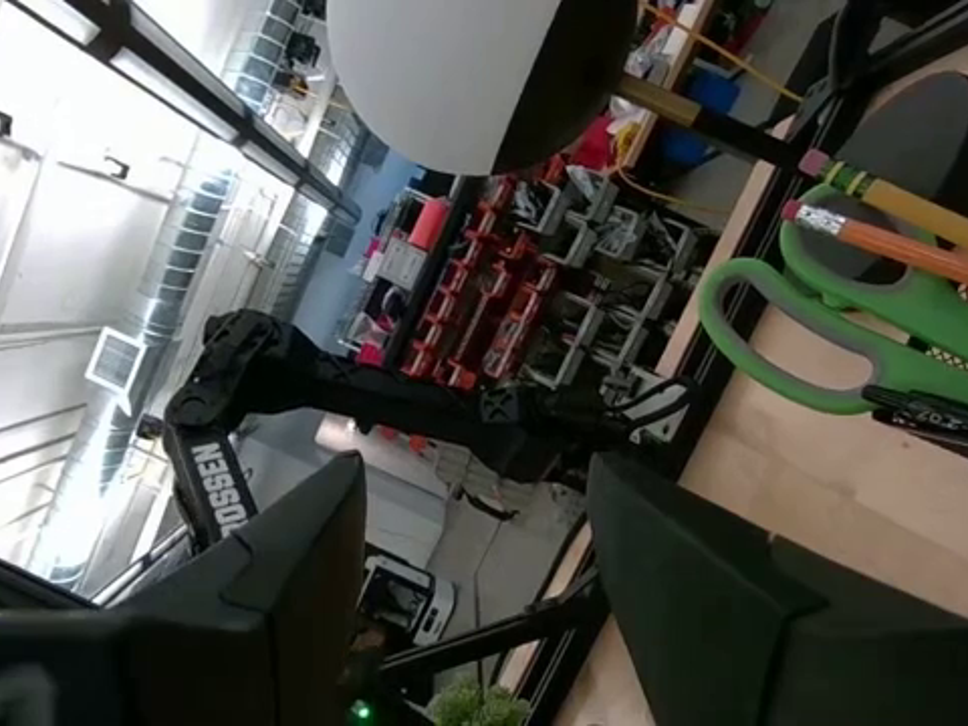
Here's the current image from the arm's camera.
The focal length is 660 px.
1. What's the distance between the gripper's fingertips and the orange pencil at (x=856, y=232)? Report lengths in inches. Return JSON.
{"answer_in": 6.9}
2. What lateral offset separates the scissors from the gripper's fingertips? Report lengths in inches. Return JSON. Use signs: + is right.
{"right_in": 5.7}
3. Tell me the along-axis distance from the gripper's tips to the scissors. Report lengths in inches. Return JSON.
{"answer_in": 3.9}
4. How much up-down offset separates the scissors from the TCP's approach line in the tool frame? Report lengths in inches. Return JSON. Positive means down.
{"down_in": -0.2}
